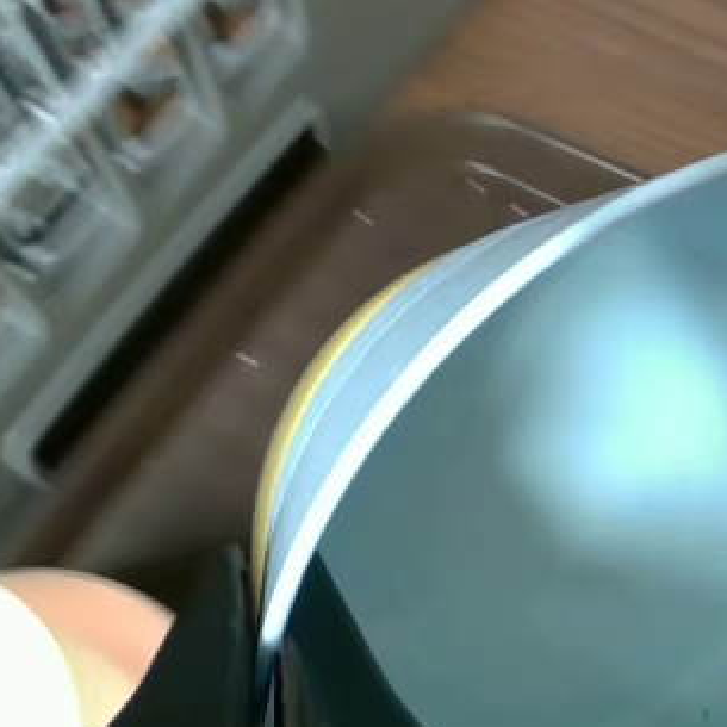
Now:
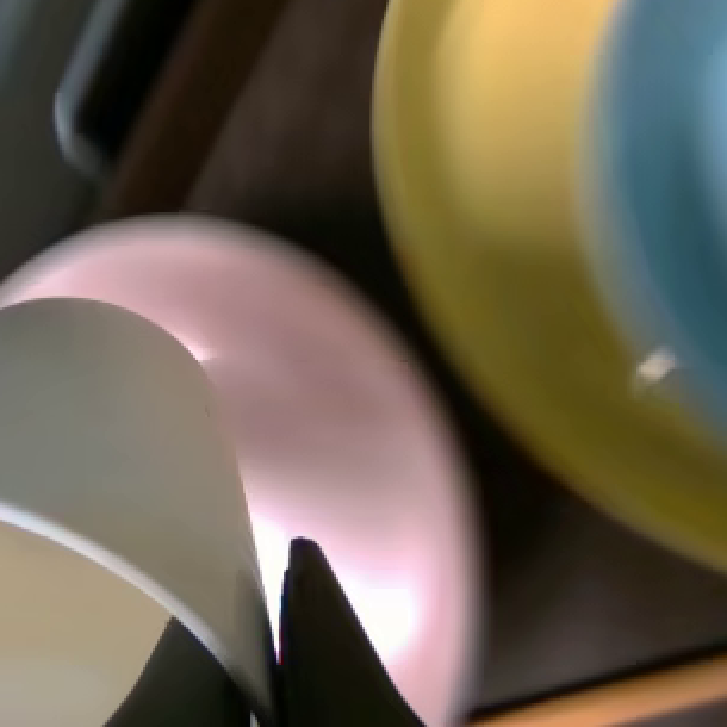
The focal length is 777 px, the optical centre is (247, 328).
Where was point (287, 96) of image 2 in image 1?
[199, 455]
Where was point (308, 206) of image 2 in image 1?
[199, 549]
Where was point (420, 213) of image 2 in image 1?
hidden
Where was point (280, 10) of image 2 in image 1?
[206, 387]
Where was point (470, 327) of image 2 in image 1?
hidden
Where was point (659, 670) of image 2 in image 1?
out of view
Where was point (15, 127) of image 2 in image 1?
out of view
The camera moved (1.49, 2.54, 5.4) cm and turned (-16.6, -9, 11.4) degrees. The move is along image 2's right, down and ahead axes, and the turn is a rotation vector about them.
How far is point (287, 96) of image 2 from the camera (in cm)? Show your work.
Match in image 1: (199, 455)
Lens distortion: small
Corrected for the turn = (199, 455) rotated by (16.6, 9, -11.4) degrees = (325, 224)
Parallax in y = 224 - 96 = 128 px
Pixels from centre = 224 - 328 = -104 px
Depth = (focal length * move down - pixels from centre * move ahead) / parallax = (777 * 2.54 - (-104) * 5.4) / 128 = (1973.58 - (-561.6)) / 128 = 2535.18 / 128 = 19.8 cm
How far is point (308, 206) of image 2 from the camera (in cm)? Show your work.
Match in image 1: (199, 549)
Lens distortion: small
Corrected for the turn = (199, 549) rotated by (16.6, 9, -11.4) degrees = (342, 313)
Parallax in y = 313 - 206 = 107 px
Pixels from centre = 313 - 328 = -15 px
Depth = (focal length * move down - pixels from centre * move ahead) / parallax = (777 * 2.54 - (-15) * 5.4) / 107 = (1973.58 - (-81)) / 107 = 2054.58 / 107 = 19.2 cm
